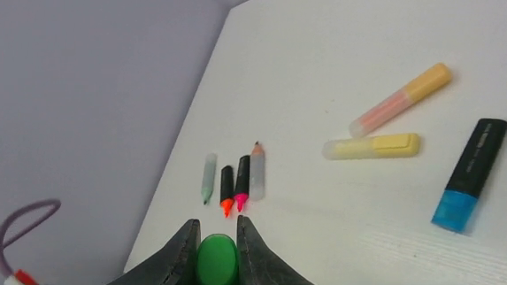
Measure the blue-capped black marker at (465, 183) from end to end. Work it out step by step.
Physical size ≈ 10.4 cm
Opposite edges: (446, 229), (494, 118)
Size in the image = √((494 - 446)² + (229 - 118)²) = 121 px
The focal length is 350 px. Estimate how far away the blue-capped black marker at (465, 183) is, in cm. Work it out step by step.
Depth = focal length · physical size / size in the image = 350 · 10.4 / 121 = 30.1 cm
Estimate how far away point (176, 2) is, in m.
0.812
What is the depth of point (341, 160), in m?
0.429
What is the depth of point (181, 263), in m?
0.094
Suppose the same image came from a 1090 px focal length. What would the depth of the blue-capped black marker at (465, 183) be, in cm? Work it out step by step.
Depth = focal length · physical size / size in the image = 1090 · 10.4 / 121 = 93.7 cm
